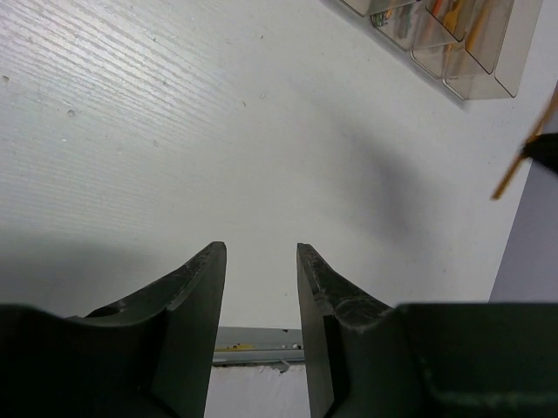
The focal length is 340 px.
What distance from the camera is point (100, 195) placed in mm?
227

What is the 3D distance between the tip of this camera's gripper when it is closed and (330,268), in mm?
45

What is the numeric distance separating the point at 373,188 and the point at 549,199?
56.1 centimetres

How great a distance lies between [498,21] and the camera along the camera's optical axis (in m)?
0.394

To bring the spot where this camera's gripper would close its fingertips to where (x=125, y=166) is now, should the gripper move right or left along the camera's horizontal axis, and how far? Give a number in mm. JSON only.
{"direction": "left", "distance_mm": 95}

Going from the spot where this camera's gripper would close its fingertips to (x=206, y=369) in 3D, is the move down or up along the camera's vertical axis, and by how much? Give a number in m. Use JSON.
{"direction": "down", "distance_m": 0.035}

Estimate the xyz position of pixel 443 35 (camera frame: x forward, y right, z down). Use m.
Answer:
(0.330, 0.167, -0.173)

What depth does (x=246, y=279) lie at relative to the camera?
1.022 ft

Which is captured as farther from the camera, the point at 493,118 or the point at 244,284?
the point at 493,118

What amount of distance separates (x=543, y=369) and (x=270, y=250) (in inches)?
11.55

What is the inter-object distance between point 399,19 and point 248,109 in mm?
181

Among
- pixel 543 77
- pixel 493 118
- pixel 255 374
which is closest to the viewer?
pixel 255 374

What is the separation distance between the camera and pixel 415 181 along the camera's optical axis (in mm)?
444

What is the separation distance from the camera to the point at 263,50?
0.909 ft

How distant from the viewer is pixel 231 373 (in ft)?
1.046

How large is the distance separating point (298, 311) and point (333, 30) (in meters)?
0.279

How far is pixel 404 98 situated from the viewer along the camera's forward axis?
15.67 inches

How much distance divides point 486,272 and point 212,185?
603mm

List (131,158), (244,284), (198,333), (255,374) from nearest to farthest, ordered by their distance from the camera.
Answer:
(198,333) → (131,158) → (244,284) → (255,374)

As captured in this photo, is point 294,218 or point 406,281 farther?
point 406,281

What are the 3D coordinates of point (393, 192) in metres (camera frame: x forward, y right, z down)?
(0.419, 0.149, -0.025)

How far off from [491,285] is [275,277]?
0.558 meters

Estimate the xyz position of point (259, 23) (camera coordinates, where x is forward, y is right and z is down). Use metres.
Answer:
(0.270, -0.010, -0.150)

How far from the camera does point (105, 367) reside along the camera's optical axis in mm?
52

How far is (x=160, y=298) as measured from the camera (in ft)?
0.281

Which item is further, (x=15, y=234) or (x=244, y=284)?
(x=244, y=284)

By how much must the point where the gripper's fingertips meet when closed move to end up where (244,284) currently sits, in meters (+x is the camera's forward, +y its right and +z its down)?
(0.162, -0.020, 0.049)
